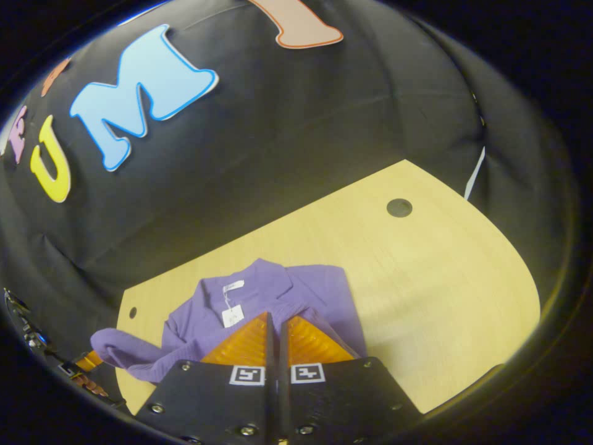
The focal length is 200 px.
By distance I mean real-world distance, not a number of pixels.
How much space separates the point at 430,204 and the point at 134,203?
27.15 inches

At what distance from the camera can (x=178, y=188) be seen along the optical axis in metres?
0.390

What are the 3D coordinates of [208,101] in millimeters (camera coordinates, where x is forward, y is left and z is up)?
(284, 158, 265)

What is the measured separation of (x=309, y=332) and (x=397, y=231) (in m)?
0.300

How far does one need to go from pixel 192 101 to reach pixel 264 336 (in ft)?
1.384

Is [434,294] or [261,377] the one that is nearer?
[261,377]

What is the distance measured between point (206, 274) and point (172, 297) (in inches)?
5.27

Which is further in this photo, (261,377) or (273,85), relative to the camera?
(273,85)

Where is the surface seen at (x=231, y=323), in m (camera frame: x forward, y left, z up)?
(0.313, 0.117, -0.215)

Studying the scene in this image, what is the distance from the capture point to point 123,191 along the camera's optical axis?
349mm

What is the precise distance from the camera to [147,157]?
1.051 ft

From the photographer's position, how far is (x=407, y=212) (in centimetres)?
35.9

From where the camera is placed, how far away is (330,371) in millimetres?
61

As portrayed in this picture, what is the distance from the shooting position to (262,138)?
14.37 inches

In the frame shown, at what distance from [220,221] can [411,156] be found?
548mm

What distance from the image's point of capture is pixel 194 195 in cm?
41.2

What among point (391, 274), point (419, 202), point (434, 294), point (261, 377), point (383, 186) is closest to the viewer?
point (261, 377)

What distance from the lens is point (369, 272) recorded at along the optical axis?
1.001ft

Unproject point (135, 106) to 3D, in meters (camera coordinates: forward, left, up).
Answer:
(0.232, 0.314, 0.276)

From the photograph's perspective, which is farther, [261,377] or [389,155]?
[389,155]

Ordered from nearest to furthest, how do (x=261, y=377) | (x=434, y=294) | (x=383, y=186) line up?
(x=261, y=377), (x=434, y=294), (x=383, y=186)

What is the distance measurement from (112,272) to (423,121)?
3.878 ft

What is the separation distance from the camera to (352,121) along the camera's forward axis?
375mm
